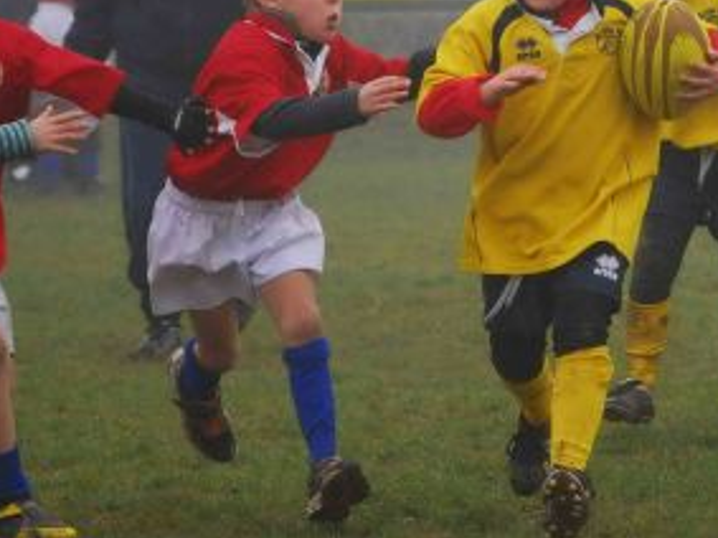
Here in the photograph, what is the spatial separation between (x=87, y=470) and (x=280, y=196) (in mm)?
1604

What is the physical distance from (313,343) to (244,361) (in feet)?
20.4

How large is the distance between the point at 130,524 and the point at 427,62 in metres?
1.55

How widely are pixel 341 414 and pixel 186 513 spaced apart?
3.21 meters

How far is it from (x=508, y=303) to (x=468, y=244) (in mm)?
259

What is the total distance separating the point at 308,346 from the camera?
49.0ft

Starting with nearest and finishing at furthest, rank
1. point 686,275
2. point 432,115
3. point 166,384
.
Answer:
point 432,115, point 166,384, point 686,275

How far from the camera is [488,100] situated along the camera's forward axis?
537 inches

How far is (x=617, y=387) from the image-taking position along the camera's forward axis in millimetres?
17783

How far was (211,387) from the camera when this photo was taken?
16239mm

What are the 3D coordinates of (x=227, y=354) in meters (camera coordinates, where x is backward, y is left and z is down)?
(-16.04, 0.40, 0.25)

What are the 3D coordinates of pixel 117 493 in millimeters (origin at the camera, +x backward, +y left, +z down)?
(-16055, 723, 673)

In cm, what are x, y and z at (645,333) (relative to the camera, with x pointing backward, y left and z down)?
(-1803, -97, 22)

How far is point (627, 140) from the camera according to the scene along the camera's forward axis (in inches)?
576

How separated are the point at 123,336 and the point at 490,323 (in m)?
7.76

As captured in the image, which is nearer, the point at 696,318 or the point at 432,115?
the point at 432,115

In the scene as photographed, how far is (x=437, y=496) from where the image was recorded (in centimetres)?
1559

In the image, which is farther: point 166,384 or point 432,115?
point 166,384

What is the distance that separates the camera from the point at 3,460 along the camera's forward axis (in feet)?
47.9

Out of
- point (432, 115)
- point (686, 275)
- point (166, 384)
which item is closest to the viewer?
point (432, 115)

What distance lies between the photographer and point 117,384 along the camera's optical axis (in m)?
20.0

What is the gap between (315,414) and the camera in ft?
48.7
